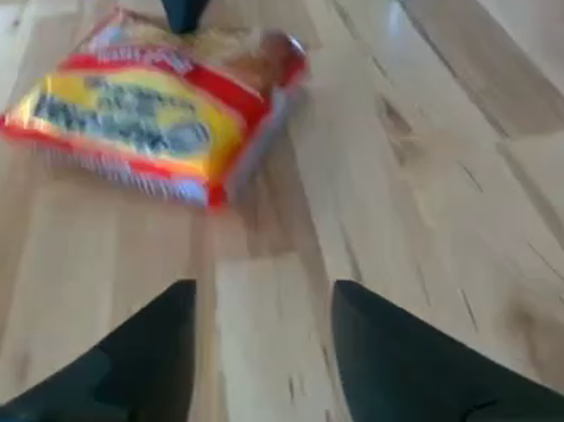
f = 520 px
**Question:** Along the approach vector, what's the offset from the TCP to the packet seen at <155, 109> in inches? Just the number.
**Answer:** 5

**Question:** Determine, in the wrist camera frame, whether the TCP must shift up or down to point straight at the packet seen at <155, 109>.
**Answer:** up

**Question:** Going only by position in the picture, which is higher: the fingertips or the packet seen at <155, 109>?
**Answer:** the packet seen at <155, 109>

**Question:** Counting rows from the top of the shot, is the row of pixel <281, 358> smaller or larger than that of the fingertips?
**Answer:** larger

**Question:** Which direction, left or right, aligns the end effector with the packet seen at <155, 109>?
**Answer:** left

